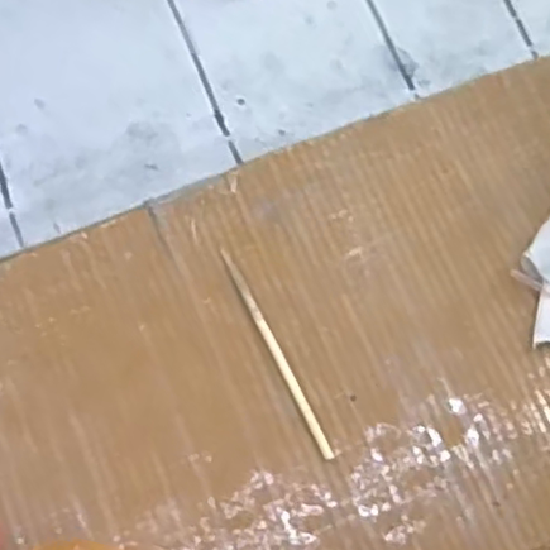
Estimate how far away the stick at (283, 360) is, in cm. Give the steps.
Endpoints: (223, 251), (333, 462)
True size: about 12.7 cm
Size in pixels = sqrt((333 - 223)^2 + (462 - 251)^2) = 238 px
Focal length: about 820 px
Distance = focal length * true size / size in pixels = 820 * 12.7 / 238 = 43.8 cm
